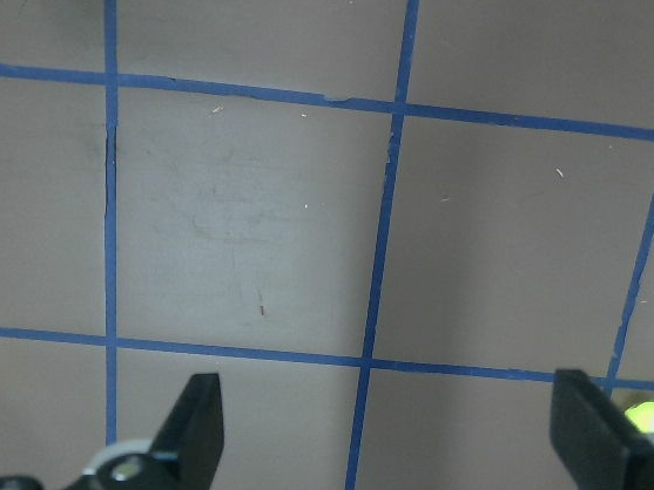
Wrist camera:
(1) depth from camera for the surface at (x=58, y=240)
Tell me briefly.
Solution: The camera is 49.4 centimeters from the surface at (x=58, y=240).
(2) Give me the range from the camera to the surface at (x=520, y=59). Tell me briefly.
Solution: The depth is 44.9 centimeters.
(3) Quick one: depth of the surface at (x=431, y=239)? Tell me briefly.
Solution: 49.0 centimeters or so.
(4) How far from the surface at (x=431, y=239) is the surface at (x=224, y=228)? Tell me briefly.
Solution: About 18.4 centimeters, straight-line.
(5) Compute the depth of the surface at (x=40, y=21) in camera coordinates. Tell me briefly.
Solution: I'd say 44.6 centimeters.
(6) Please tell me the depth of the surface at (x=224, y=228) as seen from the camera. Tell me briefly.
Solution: Approximately 48.9 centimeters.
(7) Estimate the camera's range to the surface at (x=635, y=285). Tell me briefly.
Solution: About 49.9 centimeters from the camera.
